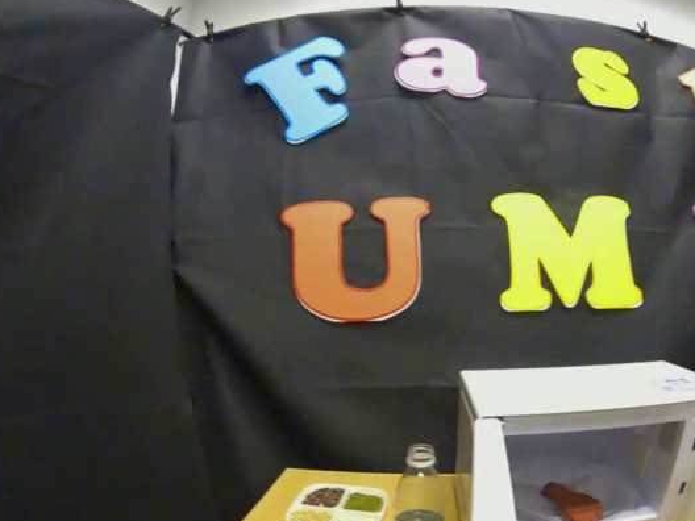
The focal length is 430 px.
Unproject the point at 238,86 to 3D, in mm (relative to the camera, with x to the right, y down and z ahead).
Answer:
(-269, -530, 989)

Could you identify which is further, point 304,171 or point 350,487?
point 304,171

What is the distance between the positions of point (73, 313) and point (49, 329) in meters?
0.059

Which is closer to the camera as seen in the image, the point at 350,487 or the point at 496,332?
the point at 350,487

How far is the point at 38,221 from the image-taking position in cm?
61.0

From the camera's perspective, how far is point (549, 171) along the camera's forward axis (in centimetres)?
89.1

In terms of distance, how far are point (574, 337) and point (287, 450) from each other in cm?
70.2

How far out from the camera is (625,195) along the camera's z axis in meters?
0.852

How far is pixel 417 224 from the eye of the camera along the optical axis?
897mm

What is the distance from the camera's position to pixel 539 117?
915mm

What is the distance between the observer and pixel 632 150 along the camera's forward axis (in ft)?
2.833

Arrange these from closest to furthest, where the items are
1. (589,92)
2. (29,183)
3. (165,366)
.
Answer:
(29,183) → (165,366) → (589,92)

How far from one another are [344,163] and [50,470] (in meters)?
0.926

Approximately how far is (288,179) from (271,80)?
33.1 cm

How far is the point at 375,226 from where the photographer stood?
90.1 cm

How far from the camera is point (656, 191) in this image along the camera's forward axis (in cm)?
83.0

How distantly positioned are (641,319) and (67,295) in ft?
3.896

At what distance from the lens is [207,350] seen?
2.871ft

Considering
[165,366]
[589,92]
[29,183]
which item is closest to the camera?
[29,183]

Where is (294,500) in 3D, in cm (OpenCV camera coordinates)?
(-9.0, 45.3, 59.3)

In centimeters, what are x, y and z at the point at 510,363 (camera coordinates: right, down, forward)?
(34.6, 23.4, 81.5)

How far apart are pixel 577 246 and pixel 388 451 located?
0.666 m
